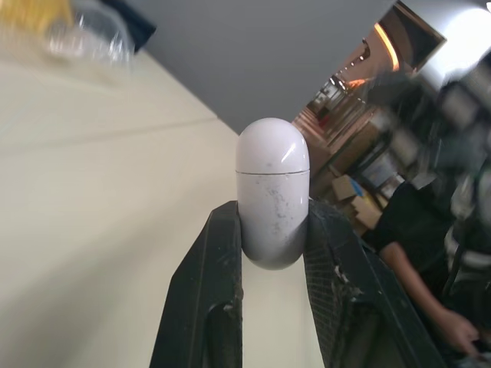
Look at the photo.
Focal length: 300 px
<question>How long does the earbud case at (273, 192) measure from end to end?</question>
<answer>4.2 cm</answer>
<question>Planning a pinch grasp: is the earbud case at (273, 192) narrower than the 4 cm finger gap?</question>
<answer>yep</answer>
